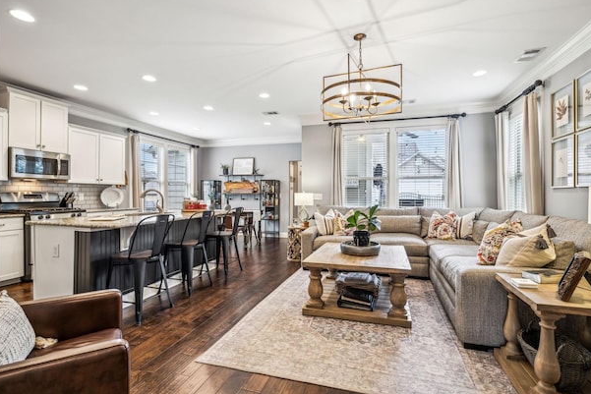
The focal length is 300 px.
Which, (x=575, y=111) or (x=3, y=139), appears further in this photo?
(x=3, y=139)

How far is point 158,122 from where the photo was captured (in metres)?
6.66

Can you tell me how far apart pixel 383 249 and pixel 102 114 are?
5578 millimetres

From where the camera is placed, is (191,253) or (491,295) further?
(191,253)

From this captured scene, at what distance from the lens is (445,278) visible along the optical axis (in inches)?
118

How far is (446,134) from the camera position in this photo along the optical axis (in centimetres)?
531

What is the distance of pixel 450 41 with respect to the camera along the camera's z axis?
3.08 meters

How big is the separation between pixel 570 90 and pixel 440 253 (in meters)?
2.19

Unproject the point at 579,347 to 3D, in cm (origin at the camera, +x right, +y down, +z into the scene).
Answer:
(175, 92, 181)

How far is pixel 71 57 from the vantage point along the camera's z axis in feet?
11.5

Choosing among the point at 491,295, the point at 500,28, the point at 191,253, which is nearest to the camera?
the point at 491,295

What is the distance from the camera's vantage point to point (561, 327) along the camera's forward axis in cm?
214

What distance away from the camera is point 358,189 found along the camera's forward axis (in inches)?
235

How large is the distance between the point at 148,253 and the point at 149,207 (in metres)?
4.62

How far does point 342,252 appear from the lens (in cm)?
330

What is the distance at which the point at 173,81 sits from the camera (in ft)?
13.9

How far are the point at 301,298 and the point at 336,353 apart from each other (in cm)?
122

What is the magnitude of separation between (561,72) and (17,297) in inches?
263

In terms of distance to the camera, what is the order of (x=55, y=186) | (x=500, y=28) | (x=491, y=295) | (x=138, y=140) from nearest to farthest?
(x=491, y=295), (x=500, y=28), (x=55, y=186), (x=138, y=140)

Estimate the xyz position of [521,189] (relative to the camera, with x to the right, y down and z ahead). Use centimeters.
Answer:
(335, -12, 438)

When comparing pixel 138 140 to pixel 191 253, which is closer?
pixel 191 253

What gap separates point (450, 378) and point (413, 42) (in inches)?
120

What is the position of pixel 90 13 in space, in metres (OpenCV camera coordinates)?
(-1.76, -1.59, 2.63)
